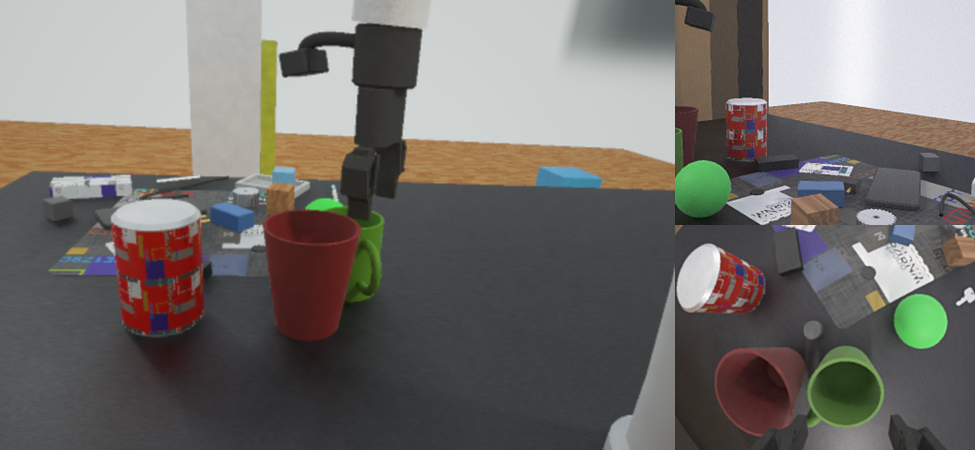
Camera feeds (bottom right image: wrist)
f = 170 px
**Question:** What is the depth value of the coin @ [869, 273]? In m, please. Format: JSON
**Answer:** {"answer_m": 0.211}

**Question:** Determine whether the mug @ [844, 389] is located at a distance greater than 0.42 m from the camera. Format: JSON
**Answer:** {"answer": false}

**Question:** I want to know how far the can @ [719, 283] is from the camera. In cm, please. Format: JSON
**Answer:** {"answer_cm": 13.5}

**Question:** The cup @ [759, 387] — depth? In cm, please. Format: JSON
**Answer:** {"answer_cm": 20.9}

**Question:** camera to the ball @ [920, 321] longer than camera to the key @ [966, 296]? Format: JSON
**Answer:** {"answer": false}

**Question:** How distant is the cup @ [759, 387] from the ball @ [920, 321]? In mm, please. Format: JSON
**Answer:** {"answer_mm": 213}

